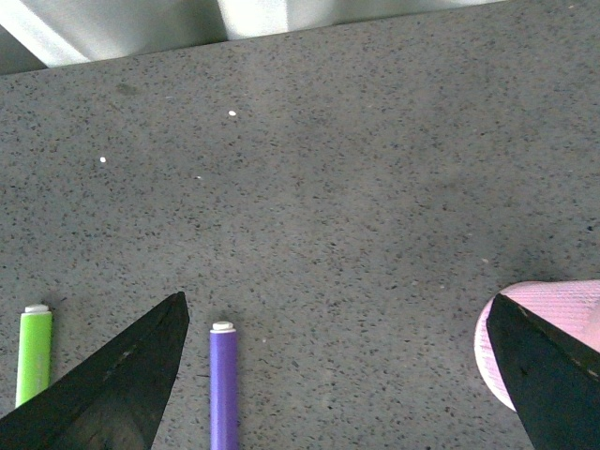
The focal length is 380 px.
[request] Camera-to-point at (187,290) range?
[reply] 24.0cm
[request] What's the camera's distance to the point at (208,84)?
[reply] 27.1cm
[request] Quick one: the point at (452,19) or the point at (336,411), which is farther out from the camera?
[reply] the point at (452,19)
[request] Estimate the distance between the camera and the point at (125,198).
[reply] 25.3cm
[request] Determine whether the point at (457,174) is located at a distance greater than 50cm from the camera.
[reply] no
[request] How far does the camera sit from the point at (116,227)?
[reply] 24.9cm
